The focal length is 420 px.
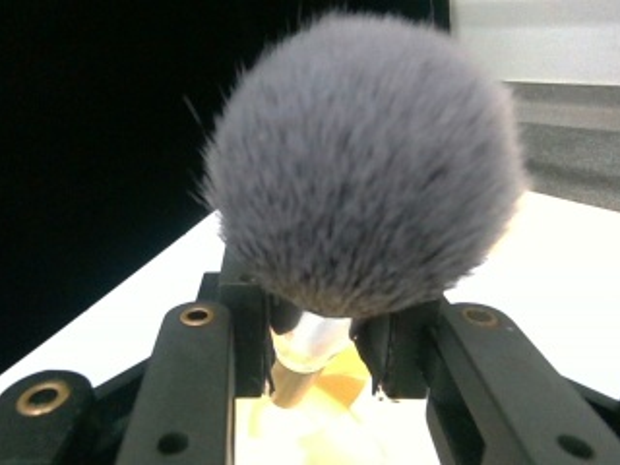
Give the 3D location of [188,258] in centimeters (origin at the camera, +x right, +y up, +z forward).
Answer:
(-12.0, -2.6, 40.9)

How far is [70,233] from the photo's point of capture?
0.781 metres

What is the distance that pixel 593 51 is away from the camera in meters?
1.285

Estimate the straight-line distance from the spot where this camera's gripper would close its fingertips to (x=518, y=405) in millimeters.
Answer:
65

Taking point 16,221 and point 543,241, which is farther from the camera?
point 16,221

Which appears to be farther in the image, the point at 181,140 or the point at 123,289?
the point at 181,140

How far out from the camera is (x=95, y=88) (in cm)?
75.1

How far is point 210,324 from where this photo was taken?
2.76 inches

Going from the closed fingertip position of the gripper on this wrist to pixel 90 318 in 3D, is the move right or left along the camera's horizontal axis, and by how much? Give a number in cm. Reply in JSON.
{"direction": "left", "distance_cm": 20.6}

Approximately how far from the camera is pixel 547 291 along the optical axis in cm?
28.4

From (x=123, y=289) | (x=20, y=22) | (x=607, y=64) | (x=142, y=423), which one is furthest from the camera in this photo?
(x=607, y=64)

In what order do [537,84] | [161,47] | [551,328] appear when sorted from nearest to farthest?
[551,328] → [161,47] → [537,84]

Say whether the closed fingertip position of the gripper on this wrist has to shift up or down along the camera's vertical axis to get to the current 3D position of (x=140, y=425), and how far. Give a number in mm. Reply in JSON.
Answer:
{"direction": "down", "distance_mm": 17}

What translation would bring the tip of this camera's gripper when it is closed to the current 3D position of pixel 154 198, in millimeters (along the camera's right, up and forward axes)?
(-335, 80, 768)

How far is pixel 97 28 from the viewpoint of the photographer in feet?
2.410

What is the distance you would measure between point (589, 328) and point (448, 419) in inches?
9.30

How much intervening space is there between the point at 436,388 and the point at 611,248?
30.2 cm

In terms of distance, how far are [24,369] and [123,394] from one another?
14.98 inches

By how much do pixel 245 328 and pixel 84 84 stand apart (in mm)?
825

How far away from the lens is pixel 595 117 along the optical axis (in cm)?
139.1

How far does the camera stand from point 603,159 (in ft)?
4.322

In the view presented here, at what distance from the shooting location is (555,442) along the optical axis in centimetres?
5.0

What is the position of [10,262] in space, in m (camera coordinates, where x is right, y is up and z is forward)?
(-0.548, -0.055, 0.720)

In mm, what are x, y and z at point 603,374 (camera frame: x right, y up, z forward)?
(156, -76, 240)

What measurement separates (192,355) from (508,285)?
10.92 inches

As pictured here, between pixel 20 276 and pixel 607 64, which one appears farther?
pixel 607 64

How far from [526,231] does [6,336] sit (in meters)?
0.865
